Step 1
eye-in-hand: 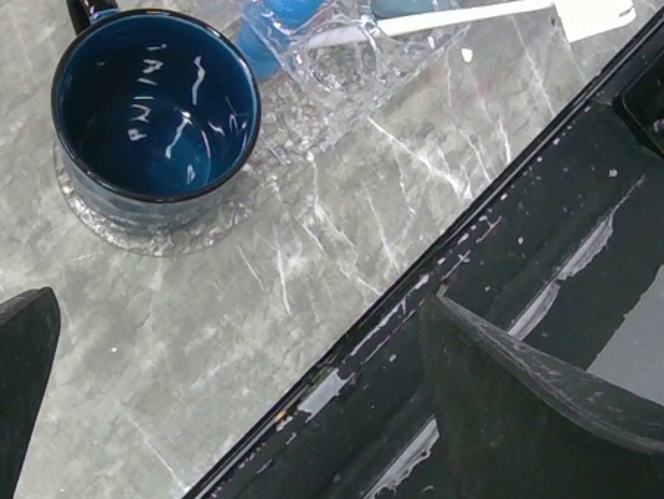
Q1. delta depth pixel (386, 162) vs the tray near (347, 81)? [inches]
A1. 3.3 inches farther.

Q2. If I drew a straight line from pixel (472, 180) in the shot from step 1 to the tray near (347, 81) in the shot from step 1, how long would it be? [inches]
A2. That's roughly 5.4 inches.

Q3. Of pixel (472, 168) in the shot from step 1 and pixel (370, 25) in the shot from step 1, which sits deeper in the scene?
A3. Pixel (472, 168) in the shot from step 1 is further.

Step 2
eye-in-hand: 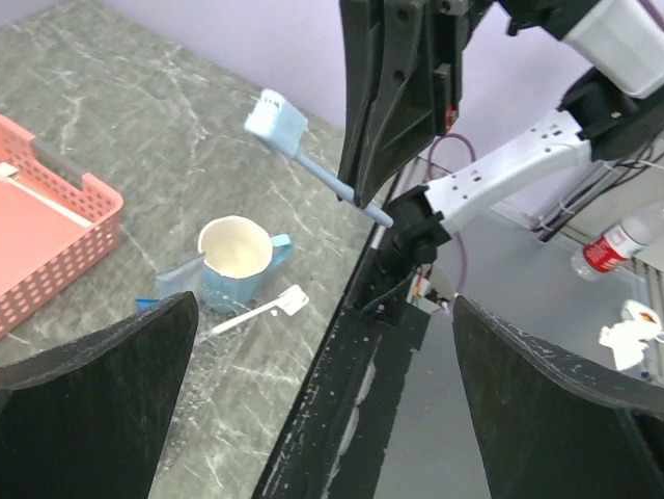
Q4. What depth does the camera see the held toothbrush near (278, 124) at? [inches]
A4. Roughly 8.0 inches.

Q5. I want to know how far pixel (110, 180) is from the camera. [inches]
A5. Approximately 25.3 inches.

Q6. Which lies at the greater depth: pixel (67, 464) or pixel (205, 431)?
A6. pixel (205, 431)

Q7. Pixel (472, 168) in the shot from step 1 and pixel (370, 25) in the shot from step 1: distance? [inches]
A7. Approximately 5.4 inches.

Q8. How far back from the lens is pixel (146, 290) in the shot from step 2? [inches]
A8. I'd estimate 22.2 inches.

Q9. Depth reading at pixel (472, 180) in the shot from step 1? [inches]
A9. Its depth is about 16.5 inches.

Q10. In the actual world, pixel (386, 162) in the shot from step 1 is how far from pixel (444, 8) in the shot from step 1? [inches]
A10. approx 4.0 inches

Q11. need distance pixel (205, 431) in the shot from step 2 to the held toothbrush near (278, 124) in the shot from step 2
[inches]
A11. Roughly 15.8 inches.

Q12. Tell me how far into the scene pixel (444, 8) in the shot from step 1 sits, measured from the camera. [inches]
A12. That's 13.1 inches.

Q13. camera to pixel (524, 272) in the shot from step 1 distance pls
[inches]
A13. That's 16.5 inches.

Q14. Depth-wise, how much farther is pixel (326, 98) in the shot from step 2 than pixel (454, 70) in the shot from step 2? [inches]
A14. About 22.8 inches further away.

